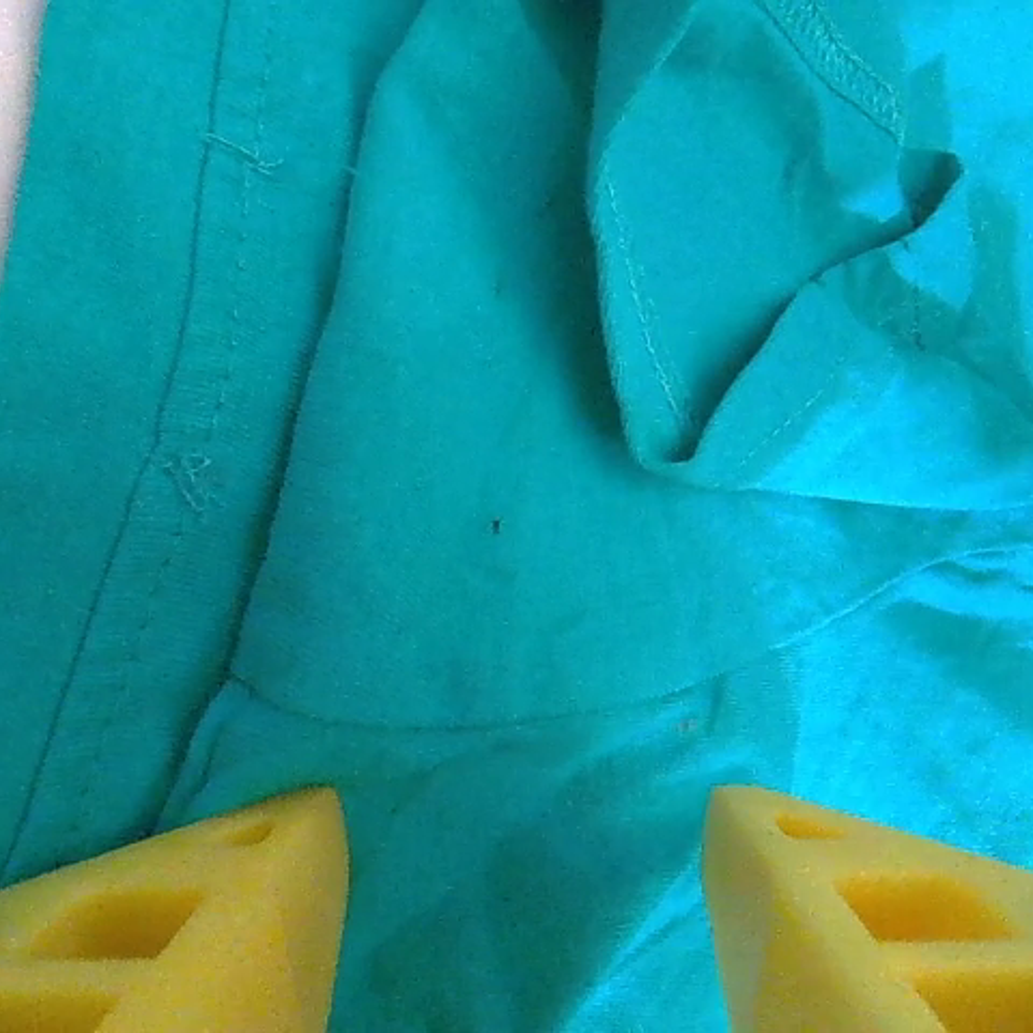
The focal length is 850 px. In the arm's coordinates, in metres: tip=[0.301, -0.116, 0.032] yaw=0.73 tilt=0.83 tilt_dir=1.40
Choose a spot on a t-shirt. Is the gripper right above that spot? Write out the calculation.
T-shirt: pixel (468, 541)
Spot straight below the gripper: (492, 818)
Error right in the picture ≈ -0.003 m
Error up in the picture ≈ 0.032 m
Picture right, in the arm's axes = (cos(yaw), sin(yaw)) = (cos(0.73), sin(0.73)) = (0.745, 0.667)
Picture up, in the arm's axes = (-sin(yaw), cos(yaw)) = (-0.667, 0.745)
Move = error right × picture right + error up × picture up = -0.003 × (0.745, 0.667) + 0.032 × (-0.667, 0.745) = (-0.024, 0.022) m
Target = tip + move = (0.301, -0.116) + (-0.024, 0.022) = (0.277, -0.094) m
Length of the move = √((-0.024)² + 0.022²) = 0.033 m
Lined up (within 0.02 m)? 0.033 ≥ 0.02, so no
